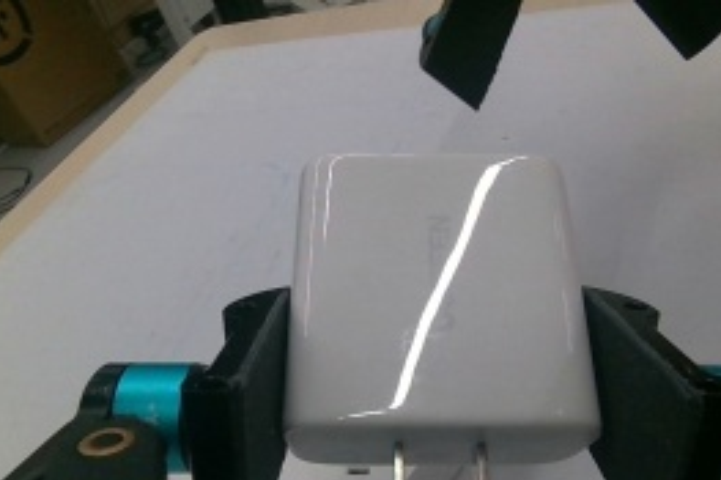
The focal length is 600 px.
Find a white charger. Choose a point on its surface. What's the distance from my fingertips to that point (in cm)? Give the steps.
Where the fingertips would meet: pixel (432, 368), depth: about 11.4 cm
White charger: pixel (442, 377), depth: about 8.2 cm
Ahead = object depth - fingertip depth = 8.2 - 11.4 = -3.2 cm
Right of the fingertips: about -0.1 cm
Down from the fingertips: about -0.1 cm
Straight-line distance = sqrt(ahead^2 + right^2 + down^2) = sqrt((-3.2)^2 + (-0.1)^2 + (-0.1)^2) = 3.2 cm
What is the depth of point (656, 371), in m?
0.072
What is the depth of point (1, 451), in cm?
28.8
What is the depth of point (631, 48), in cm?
38.4
